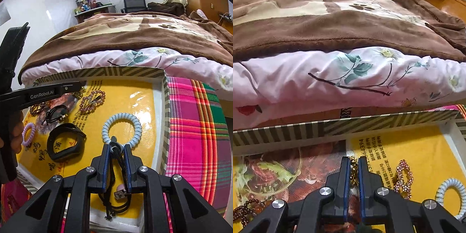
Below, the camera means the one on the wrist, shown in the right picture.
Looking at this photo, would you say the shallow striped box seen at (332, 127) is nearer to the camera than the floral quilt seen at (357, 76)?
yes
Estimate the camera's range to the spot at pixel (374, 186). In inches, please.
3 inches
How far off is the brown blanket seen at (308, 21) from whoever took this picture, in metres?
0.41 metres
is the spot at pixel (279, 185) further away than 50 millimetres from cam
yes
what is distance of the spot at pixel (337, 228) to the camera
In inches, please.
4 inches
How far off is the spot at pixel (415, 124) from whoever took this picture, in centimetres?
16 centimetres
